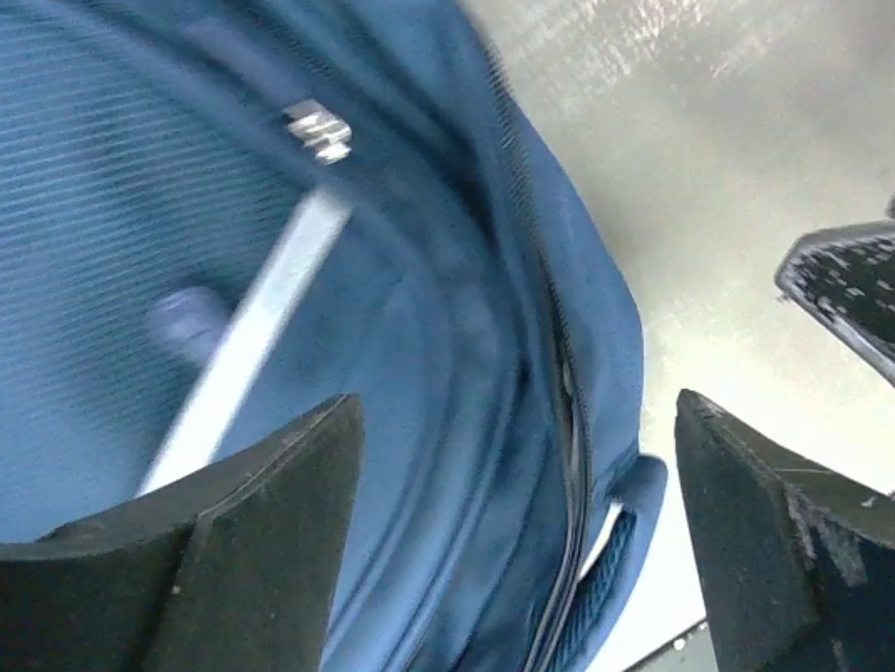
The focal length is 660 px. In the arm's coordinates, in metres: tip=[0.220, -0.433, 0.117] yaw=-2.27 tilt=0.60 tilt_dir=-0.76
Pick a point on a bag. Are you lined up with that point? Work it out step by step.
Bag: at (161, 66)
Spot straight below the gripper: (508, 324)
Error right in the image: about -0.101 m
Error up in the image: about 0.083 m
Image right, in the arm's axes = (cos(yaw), sin(yaw)) = (cos(-2.27), sin(-2.27)) = (-0.644, -0.765)
Image up, in the arm's axes = (-sin(yaw), cos(yaw)) = (0.765, -0.644)
Move = error right * image right + error up * image up = -0.101 * (-0.644, -0.765) + 0.083 * (0.765, -0.644) = (0.129, 0.024) m
New position = tip + move = (0.220, -0.433) + (0.129, 0.024) = (0.349, -0.409) m
Length of the move = sqrt(0.129^2 + 0.024^2) = 0.131 m
Lined up (within 0.02 m)? 0.131 >= 0.02, so no
